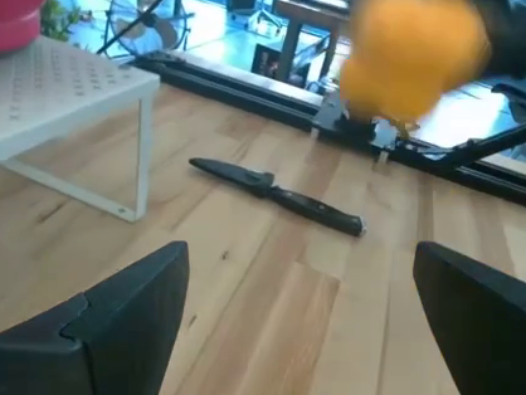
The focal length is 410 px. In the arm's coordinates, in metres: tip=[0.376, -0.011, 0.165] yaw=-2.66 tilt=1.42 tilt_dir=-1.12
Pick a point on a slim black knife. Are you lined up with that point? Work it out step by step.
Slim black knife: at (253, 180)
Going straight down, the gripper lands: below the picture
Gap right in the picture ≈ 0.001 m
Gap up in the picture ≈ 0.312 m
Picture right, in the arm's axes = (cos(yaw), sin(yaw)) = (cos(-2.66), sin(-2.66)) = (-0.886, -0.463)
Picture up, in the arm's axes = (-sin(yaw), cos(yaw)) = (0.463, -0.886)
Move = gap right * picture right + gap up * picture up = 0.001 * (-0.886, -0.463) + 0.312 * (0.463, -0.886) = (0.144, -0.277) m
Goal = tip + move = (0.376, -0.011) + (0.144, -0.277) = (0.520, -0.288) m
Distance to move = sqrt(0.144^2 + (-0.277)^2) = 0.312 m
Lined up (within 0.02 m)? 0.312 >= 0.02, so no
